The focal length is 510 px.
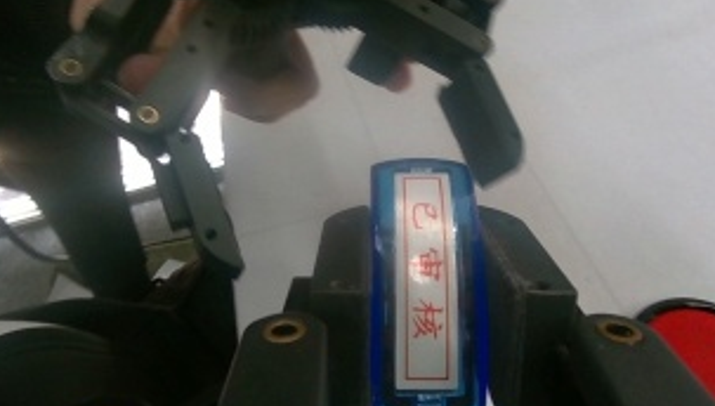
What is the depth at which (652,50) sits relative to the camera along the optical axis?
1.303 ft

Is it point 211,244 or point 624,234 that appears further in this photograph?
point 624,234

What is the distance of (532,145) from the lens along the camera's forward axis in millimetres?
348

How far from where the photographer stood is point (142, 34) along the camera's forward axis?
0.151 m

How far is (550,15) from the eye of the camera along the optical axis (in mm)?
446

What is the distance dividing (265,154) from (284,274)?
0.107 meters

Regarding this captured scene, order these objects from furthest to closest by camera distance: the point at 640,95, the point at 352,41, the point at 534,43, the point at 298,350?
the point at 352,41 → the point at 534,43 → the point at 640,95 → the point at 298,350

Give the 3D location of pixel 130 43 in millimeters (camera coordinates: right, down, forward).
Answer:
(-63, -45, 147)

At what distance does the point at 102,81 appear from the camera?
0.461ft

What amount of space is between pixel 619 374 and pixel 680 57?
414 millimetres

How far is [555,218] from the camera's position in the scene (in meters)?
0.306

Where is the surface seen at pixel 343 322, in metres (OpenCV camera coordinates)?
(-0.002, 0.018, 0.076)

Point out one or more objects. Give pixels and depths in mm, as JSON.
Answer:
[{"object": "blue stamp", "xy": [425, 286], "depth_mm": 88}]

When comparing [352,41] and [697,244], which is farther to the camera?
[352,41]

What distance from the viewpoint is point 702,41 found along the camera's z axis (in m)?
0.397

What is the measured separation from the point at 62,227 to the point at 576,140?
42.9 cm

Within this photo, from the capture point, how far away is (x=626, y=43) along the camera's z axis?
40.7 centimetres

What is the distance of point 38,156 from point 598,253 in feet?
1.283
